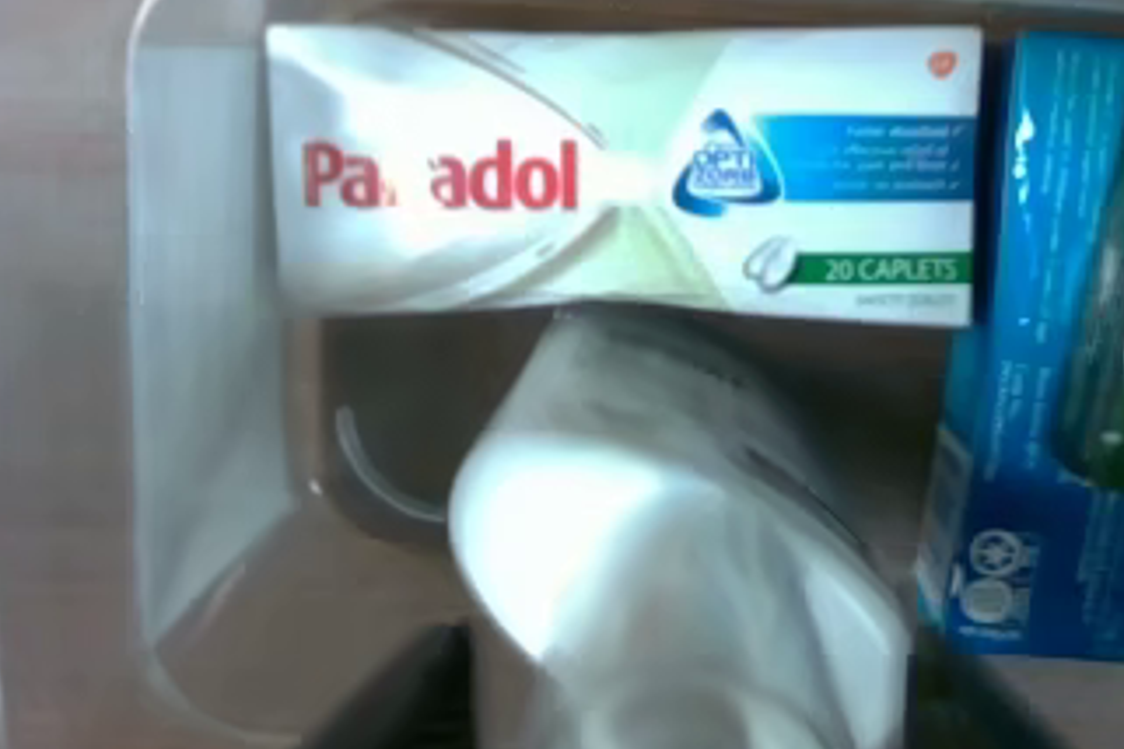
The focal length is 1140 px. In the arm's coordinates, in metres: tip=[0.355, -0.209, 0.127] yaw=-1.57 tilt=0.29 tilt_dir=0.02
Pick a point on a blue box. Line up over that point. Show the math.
Blue box: at (1069, 572)
Spot straight below the gripper: (696, 348)
Gap right in the picture: about 0.066 m
Gap up in the picture: about -0.034 m
Picture right, in the arm's axes = (cos(yaw), sin(yaw)) = (cos(-1.57), sin(-1.57)) = (0.001, -1.000)
Picture up, in the arm's axes = (-sin(yaw), cos(yaw)) = (1.000, 0.001)
Move = gap right * picture right + gap up * picture up = 0.066 * (0.001, -1.000) + (-0.034) * (1.000, 0.001) = (-0.034, -0.066) m
Goal = tip + move = (0.355, -0.209) + (-0.034, -0.066) = (0.321, -0.275) m
Distance to move = sqrt((-0.034)^2 + (-0.066)^2) = 0.074 m
Lined up before the move (within 0.02 m)? 0.074 >= 0.02, so no
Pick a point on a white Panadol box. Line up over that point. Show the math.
White Panadol box: at (698, 169)
Spot straight below the gripper: (696, 348)
Gap right in the picture: about 0.001 m
Gap up in the picture: about 0.036 m
Picture right, in the arm's axes = (cos(yaw), sin(yaw)) = (cos(-1.57), sin(-1.57)) = (0.001, -1.000)
Picture up, in the arm's axes = (-sin(yaw), cos(yaw)) = (1.000, 0.001)
Move = gap right * picture right + gap up * picture up = 0.001 * (0.001, -1.000) + 0.036 * (1.000, 0.001) = (0.036, -0.001) m
Goal = tip + move = (0.355, -0.209) + (0.036, -0.001) = (0.391, -0.210) m
Distance to move = sqrt(0.036^2 + (-0.001)^2) = 0.036 m
Lined up before the move (within 0.02 m)? 0.036 >= 0.02, so no
